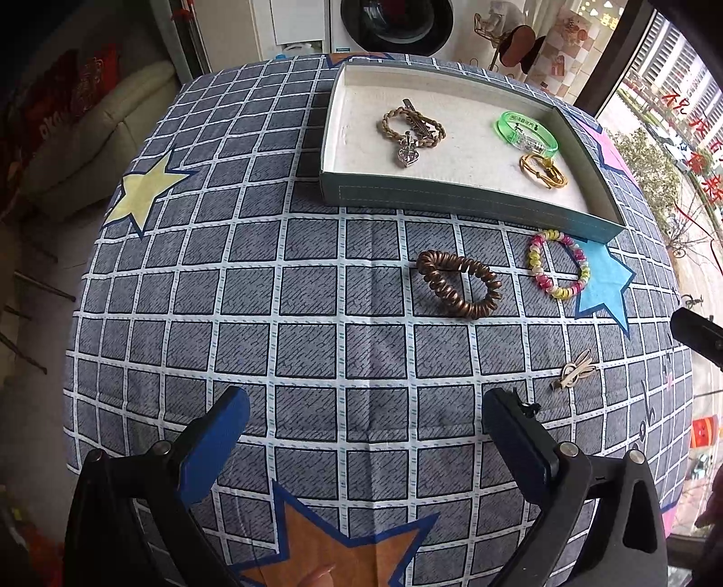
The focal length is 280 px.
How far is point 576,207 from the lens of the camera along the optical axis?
0.212 metres

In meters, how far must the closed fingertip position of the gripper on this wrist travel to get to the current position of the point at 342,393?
0.033

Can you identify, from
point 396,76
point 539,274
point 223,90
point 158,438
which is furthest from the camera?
point 223,90

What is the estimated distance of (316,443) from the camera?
0.148m

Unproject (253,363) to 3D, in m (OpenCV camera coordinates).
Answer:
(-0.069, 0.034, 0.161)

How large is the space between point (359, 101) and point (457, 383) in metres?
0.289

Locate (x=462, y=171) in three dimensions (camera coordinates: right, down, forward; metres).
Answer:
(0.085, -0.119, 0.211)

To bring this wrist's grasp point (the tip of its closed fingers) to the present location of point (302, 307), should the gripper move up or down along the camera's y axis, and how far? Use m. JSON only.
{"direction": "up", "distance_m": 0.035}

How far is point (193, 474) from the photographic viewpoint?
5.9 cm

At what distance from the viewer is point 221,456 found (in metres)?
0.078

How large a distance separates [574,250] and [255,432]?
28.8 centimetres

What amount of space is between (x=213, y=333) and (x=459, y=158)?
24.5 cm

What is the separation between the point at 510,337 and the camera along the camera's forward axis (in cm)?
17.2

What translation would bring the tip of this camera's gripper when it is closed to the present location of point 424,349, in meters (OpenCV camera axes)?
(0.037, -0.010, 0.038)

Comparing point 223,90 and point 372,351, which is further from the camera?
point 223,90

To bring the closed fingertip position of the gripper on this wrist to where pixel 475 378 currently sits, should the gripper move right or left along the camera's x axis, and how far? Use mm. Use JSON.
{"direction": "right", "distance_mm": 70}

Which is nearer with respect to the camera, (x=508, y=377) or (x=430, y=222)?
(x=508, y=377)

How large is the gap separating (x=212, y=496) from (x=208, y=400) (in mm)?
68

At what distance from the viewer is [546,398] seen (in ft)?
0.522

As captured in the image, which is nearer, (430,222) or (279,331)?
(279,331)

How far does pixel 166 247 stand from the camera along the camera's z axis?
18.4 cm

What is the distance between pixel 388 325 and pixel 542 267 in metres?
0.137

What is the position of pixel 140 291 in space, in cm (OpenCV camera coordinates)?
(-18.1, -1.4, 17.2)

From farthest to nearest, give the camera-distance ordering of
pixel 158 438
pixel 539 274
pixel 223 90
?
pixel 223 90 > pixel 539 274 > pixel 158 438

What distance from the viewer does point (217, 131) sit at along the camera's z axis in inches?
9.05

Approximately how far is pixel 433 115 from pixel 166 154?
0.300m

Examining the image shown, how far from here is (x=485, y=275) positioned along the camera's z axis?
0.166 metres
